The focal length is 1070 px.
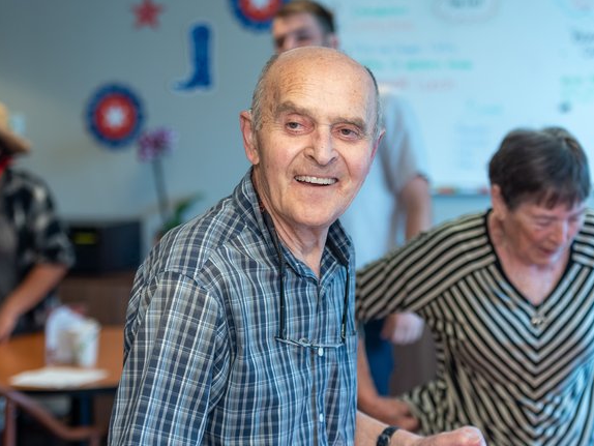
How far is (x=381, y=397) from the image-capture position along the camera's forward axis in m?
2.38

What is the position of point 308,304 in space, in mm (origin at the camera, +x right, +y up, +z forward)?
(17, -115, 1506)

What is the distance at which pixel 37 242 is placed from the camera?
3.96 m

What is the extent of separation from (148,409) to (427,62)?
13.6ft

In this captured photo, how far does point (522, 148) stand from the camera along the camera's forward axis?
6.77 feet

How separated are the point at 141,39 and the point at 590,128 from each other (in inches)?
92.1

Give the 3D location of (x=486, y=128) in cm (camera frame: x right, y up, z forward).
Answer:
(93, 46, 520)

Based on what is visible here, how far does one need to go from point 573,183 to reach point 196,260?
94 centimetres

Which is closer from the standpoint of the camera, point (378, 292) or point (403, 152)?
point (378, 292)

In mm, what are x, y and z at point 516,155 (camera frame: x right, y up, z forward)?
(427, 131, 2065)

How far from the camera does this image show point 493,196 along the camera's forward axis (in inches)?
84.2

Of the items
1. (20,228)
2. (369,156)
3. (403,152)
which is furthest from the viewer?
(20,228)

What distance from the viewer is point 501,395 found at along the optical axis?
214 centimetres

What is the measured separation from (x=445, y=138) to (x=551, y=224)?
10.7 feet

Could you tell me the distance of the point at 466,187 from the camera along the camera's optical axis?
5.27 meters

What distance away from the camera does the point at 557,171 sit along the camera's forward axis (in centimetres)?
202

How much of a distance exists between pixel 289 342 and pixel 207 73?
13.8ft

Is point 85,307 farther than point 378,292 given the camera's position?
Yes

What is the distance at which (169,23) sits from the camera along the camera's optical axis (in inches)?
219

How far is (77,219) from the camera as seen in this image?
18.4 ft

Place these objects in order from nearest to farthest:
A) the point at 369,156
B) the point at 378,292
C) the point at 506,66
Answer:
the point at 369,156, the point at 378,292, the point at 506,66

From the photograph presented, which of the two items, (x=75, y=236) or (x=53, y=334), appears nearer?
(x=53, y=334)

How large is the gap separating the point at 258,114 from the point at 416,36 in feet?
12.9
